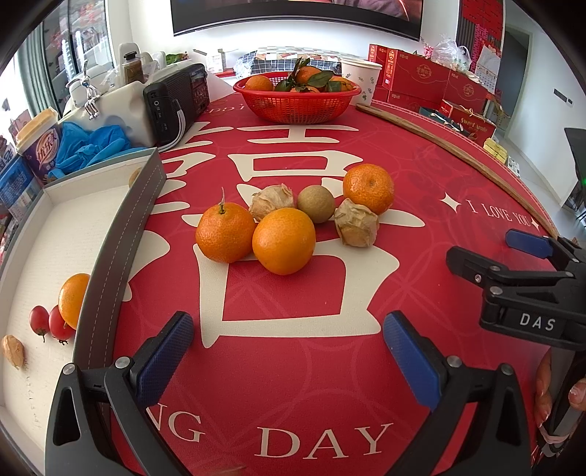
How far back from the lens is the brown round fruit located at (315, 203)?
About 0.134 m
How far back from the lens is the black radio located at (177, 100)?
About 0.204 m
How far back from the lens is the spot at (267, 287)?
About 0.125 m
